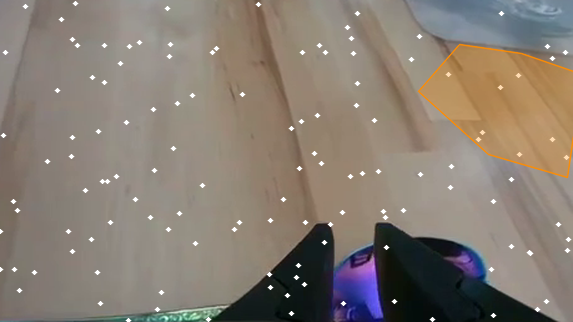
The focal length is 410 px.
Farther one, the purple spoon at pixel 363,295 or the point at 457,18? the point at 457,18
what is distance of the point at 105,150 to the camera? about 196 mm
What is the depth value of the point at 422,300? about 70 mm
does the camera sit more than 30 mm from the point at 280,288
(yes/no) yes
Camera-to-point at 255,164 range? about 207 mm
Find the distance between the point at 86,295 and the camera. about 155 mm
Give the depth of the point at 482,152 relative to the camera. about 247 mm
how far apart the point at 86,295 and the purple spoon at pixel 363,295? about 105 mm
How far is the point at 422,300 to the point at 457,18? about 305 mm
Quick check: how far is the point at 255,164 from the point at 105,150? about 70 mm
